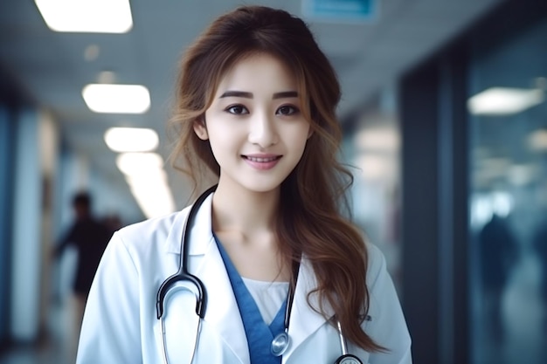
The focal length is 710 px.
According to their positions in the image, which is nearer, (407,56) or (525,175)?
(525,175)

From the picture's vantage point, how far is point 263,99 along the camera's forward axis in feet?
4.48

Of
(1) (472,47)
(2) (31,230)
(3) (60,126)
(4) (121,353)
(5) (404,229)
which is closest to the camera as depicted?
(4) (121,353)

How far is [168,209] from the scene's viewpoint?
96.0 ft

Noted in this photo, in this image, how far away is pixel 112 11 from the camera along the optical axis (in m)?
5.03

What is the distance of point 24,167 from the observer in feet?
28.5

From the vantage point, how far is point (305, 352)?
138cm

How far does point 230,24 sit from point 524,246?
12.7 feet

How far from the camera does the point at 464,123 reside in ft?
20.8

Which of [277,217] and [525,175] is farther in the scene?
[525,175]

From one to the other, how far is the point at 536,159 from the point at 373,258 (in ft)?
11.0

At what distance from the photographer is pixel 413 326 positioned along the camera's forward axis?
6.91 meters

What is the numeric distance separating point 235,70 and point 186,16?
158 inches

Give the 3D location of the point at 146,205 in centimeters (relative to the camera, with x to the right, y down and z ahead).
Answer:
(-509, 94, 2855)

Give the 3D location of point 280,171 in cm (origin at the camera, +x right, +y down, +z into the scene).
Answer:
(1, -2, 140)

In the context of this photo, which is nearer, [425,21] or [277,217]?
[277,217]

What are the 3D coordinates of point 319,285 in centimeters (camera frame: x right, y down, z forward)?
(9, 21, 146)

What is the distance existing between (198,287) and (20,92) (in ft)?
24.5

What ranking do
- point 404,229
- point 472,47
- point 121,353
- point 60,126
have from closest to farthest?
point 121,353 < point 472,47 < point 404,229 < point 60,126

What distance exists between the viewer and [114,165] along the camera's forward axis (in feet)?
50.3

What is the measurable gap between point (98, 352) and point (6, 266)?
24.8ft

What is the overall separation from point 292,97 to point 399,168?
6111mm

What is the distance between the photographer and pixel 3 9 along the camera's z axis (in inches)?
201
